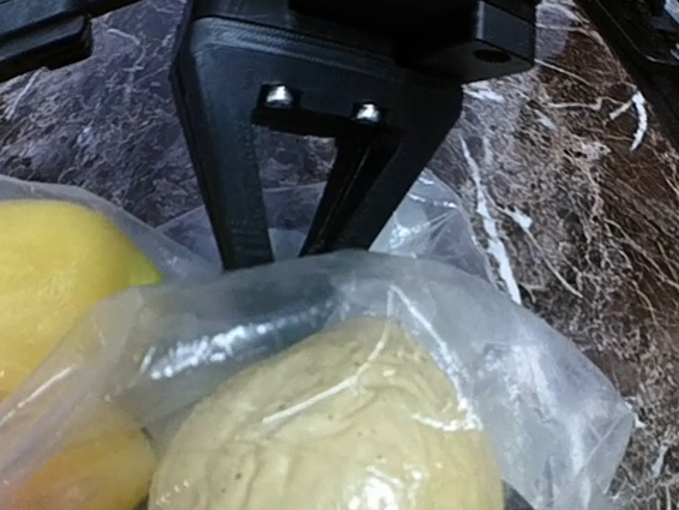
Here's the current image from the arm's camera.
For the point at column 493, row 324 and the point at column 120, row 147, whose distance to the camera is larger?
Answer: point at column 120, row 147
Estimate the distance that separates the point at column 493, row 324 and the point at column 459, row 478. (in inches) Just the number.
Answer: 3.1
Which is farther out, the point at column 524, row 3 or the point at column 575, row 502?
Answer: point at column 575, row 502
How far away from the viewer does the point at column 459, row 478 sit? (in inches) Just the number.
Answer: 2.8
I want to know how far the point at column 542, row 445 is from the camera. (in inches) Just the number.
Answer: 4.9
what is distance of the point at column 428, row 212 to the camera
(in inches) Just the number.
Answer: 6.9
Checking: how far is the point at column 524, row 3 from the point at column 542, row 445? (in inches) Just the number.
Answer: 4.5
